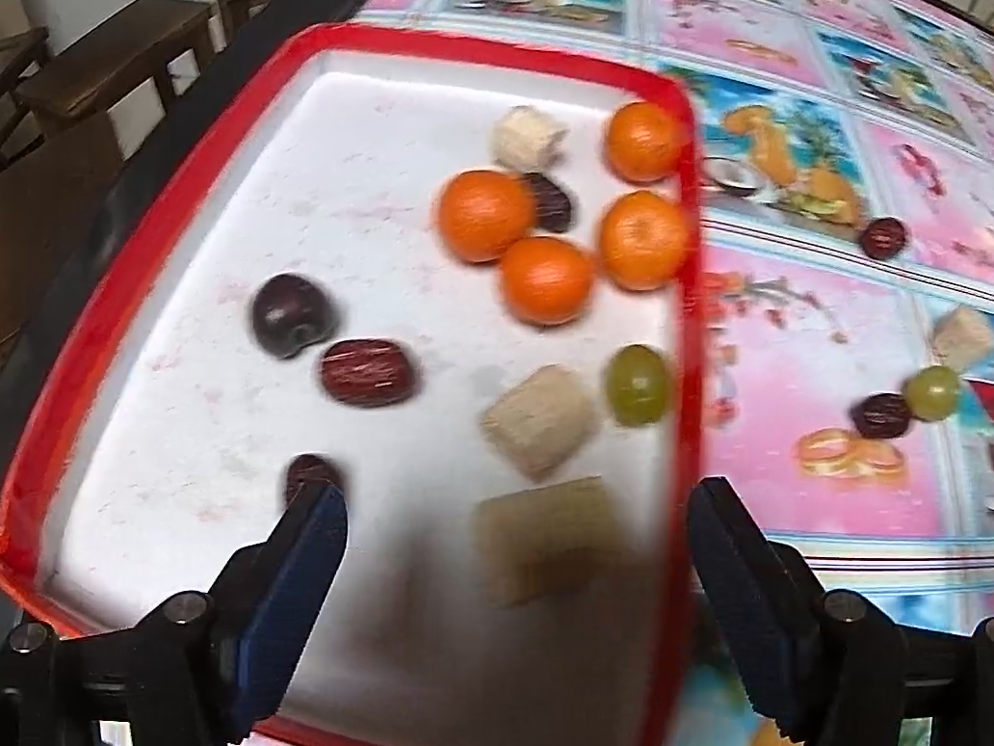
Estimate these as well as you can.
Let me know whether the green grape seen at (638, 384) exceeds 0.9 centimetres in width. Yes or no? Yes.
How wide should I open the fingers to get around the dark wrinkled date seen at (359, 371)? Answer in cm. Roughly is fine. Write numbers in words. Two centimetres.
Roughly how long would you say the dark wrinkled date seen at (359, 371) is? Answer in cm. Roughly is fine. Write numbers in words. Three centimetres.
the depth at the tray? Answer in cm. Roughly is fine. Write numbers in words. Eighteen centimetres.
